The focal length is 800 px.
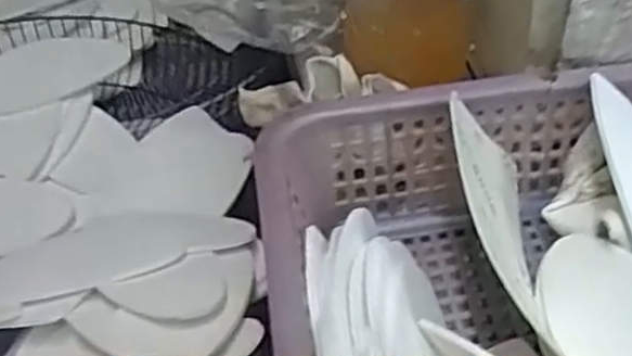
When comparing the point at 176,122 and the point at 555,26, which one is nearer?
the point at 555,26

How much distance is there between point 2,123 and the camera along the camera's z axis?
0.672 meters

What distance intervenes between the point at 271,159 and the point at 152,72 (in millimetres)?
508

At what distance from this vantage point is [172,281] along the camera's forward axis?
520mm

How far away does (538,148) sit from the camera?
0.454 metres

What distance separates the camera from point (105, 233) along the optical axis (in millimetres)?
590

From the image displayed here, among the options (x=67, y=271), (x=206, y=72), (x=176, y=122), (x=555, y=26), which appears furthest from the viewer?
(x=206, y=72)

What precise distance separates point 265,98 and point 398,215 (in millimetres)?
119

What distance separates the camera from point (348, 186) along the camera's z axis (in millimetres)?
458

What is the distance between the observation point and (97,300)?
51.3 centimetres

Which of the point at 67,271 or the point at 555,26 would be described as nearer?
the point at 555,26

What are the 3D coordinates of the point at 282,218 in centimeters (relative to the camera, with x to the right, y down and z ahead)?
(-1.7, 2.2, 42.7)

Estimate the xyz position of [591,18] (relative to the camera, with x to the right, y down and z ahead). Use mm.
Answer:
(150, -87, 425)

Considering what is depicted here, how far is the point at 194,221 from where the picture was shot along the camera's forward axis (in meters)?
0.578

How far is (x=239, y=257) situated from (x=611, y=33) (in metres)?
0.273

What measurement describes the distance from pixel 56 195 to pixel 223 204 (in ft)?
0.444

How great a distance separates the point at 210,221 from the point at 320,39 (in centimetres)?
15.5

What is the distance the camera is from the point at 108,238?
58.6cm

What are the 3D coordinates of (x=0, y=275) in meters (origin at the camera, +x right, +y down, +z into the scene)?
(-0.212, 0.067, 0.578)

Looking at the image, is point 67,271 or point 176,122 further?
point 176,122

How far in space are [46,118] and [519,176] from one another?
1.243ft

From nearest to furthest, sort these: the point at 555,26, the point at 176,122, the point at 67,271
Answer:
the point at 555,26
the point at 67,271
the point at 176,122

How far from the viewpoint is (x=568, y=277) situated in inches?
15.71
